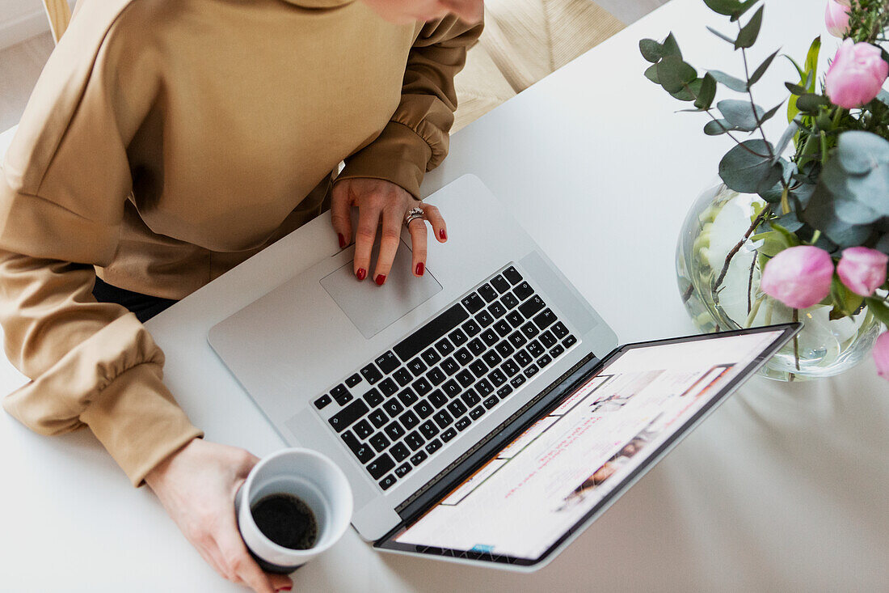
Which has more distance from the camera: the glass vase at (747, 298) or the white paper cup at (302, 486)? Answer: The glass vase, I'd say.
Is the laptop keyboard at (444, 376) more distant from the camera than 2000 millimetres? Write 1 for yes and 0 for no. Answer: 0
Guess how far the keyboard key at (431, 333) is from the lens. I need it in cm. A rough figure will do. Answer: That's 100 centimetres.
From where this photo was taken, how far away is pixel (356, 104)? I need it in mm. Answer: 1077 millimetres, roughly.
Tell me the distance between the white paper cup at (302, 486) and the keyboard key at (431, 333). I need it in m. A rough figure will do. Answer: roughly 0.23 metres
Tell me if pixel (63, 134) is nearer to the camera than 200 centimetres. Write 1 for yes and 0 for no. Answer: 1
